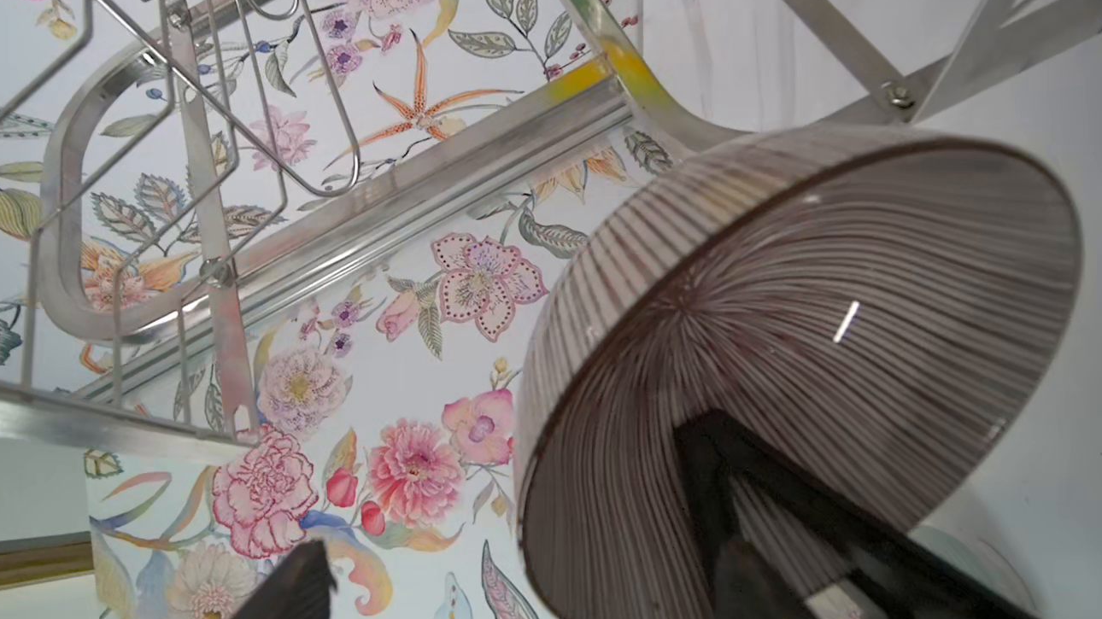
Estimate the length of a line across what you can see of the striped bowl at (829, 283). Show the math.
Actual size ≈ 10.4 cm
Edge pixels: (519, 489), (1070, 202)
Apparent size = √((1070 − 519)² + (489 − 202)²) = 621 px
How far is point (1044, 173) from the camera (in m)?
0.091
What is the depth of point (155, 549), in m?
0.776
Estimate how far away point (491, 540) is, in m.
0.695
